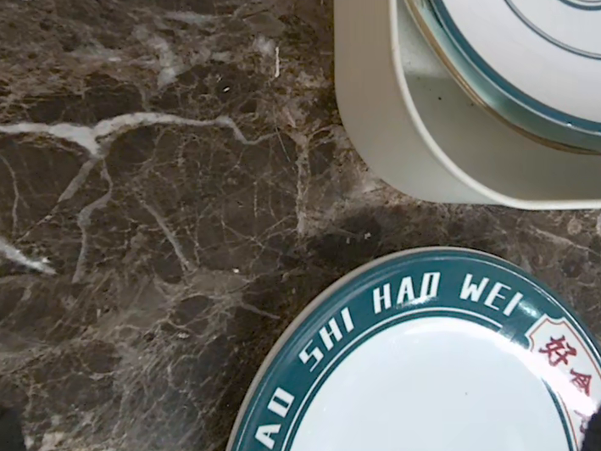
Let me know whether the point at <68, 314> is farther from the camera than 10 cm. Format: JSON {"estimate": true}
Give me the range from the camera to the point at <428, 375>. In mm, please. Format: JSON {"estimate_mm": 254}
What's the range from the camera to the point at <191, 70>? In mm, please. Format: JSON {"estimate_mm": 228}
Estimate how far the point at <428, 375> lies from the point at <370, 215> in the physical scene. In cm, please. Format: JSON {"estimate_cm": 6.6}
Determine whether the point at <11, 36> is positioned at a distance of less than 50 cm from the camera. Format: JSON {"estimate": true}
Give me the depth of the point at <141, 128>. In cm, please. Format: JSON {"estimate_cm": 22.3}
